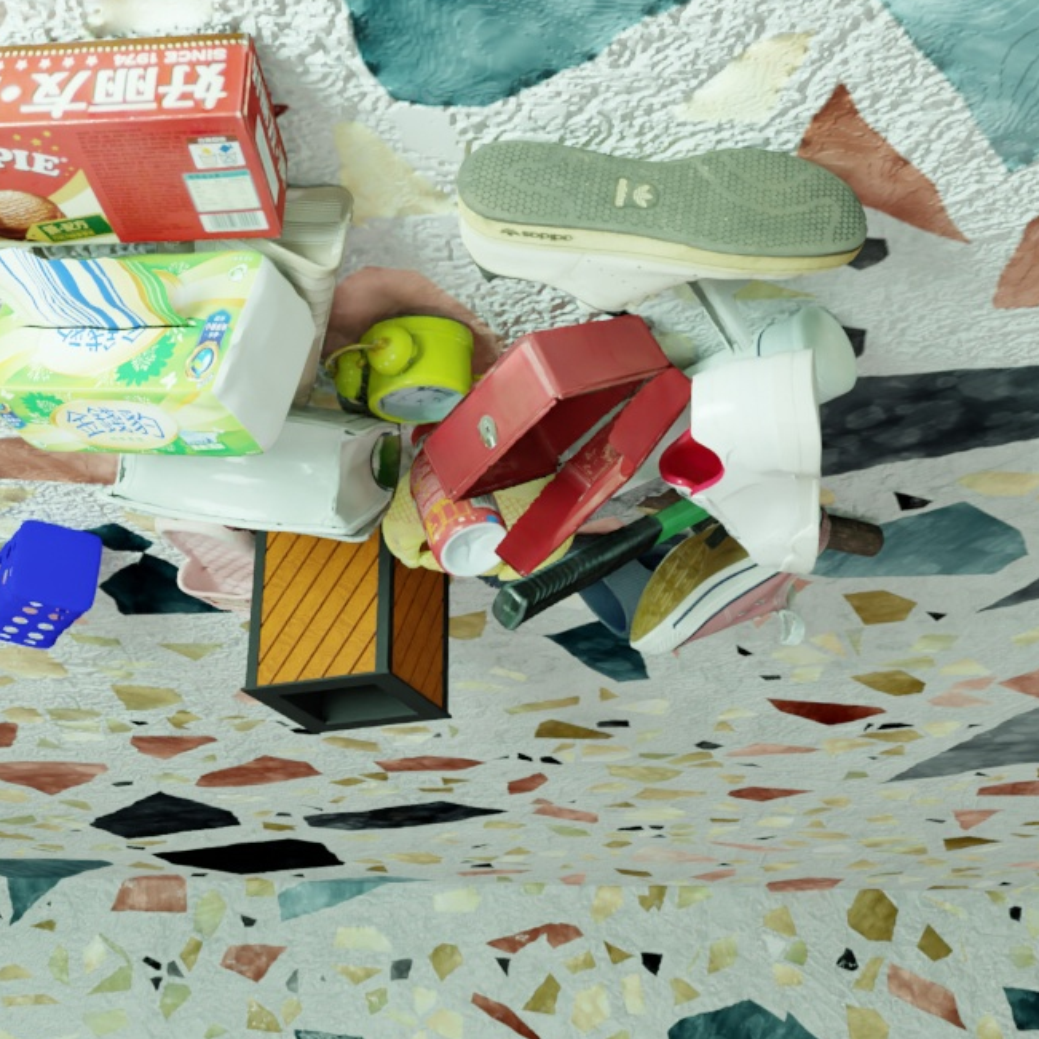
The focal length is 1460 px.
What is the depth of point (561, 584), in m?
1.347
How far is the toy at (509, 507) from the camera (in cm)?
122.7
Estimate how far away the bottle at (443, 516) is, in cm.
113.2
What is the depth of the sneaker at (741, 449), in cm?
100.7
